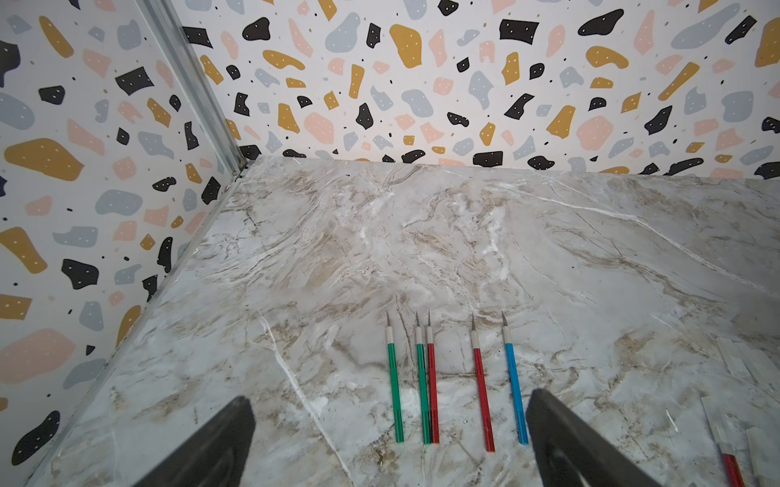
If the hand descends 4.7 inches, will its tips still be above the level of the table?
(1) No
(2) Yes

2

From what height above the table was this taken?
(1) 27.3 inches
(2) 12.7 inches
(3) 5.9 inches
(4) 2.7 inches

2

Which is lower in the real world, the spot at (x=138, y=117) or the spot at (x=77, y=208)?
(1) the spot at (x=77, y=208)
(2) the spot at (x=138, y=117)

1

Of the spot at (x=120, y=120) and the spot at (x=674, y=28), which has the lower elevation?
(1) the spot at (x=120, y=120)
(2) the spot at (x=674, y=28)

1

